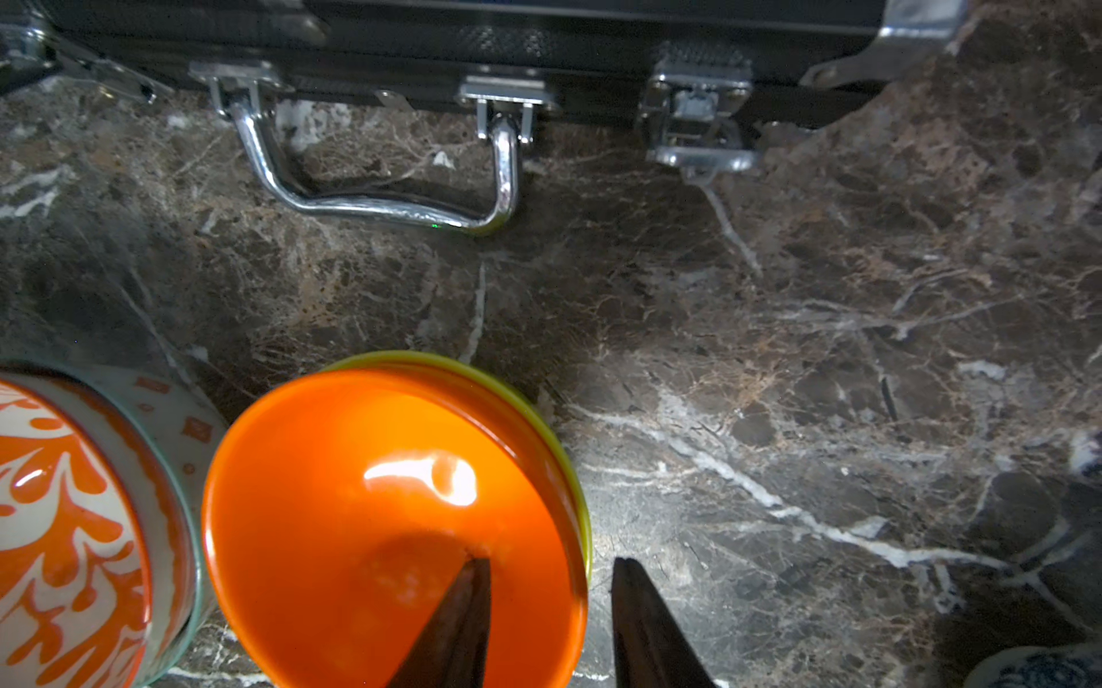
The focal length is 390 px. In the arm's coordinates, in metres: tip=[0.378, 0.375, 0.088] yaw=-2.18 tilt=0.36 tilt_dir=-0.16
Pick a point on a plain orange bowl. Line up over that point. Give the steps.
Plain orange bowl: pixel (369, 512)
Where the gripper would land: (575, 456)
Gap right in the image ≈ -0.065 m
Gap up in the image ≈ -0.004 m
Image right, in the arm's axes = (cos(yaw), sin(yaw)) = (cos(-2.18), sin(-2.18)) = (-0.572, -0.820)
Image up, in the arm's axes = (-sin(yaw), cos(yaw)) = (0.820, -0.572)
Move = gap right × image right + gap up × image up = -0.065 × (-0.572, -0.820) + (-0.004) × (0.820, -0.572) = (0.034, 0.056) m
New position = tip + move = (0.378, 0.375) + (0.034, 0.056) = (0.412, 0.431) m
Distance to move = √(0.034² + 0.056²) = 0.066 m
Lined up already (within 0.02 m)? 0.066 ≥ 0.02, so no
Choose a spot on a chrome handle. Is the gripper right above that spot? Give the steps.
Chrome handle: pixel (382, 202)
Where the gripper would land: (575, 456)
Gap right in the image ≈ -0.076 m
Gap up in the image ≈ 0.096 m
Image right, in the arm's axes = (cos(yaw), sin(yaw)) = (cos(-2.18), sin(-2.18)) = (-0.572, -0.820)
Image up, in the arm's axes = (-sin(yaw), cos(yaw)) = (0.820, -0.572)
Move = gap right × image right + gap up × image up = -0.076 × (-0.572, -0.820) + 0.096 × (0.820, -0.572) = (0.122, 0.007) m
New position = tip + move = (0.378, 0.375) + (0.122, 0.007) = (0.500, 0.382) m
Distance to move = √(0.122² + 0.007²) = 0.122 m
Lined up (within 0.02 m)? 0.122 ≥ 0.02, so no
